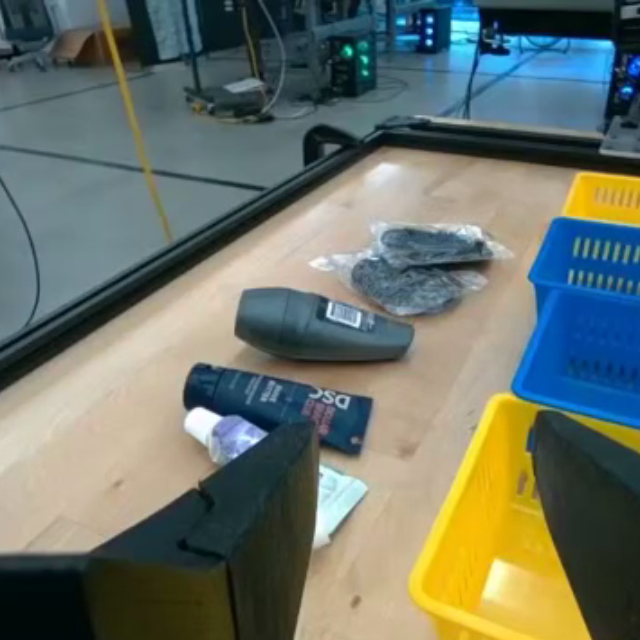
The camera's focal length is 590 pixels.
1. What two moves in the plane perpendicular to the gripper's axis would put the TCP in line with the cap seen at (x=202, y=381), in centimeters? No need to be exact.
The alignment correction needed for the cap seen at (x=202, y=381) in the gripper's own frame is 10 centimeters to the left and 8 centimeters down.
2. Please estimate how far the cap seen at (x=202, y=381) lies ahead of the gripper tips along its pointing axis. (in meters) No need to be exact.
Around 0.20 meters forward.
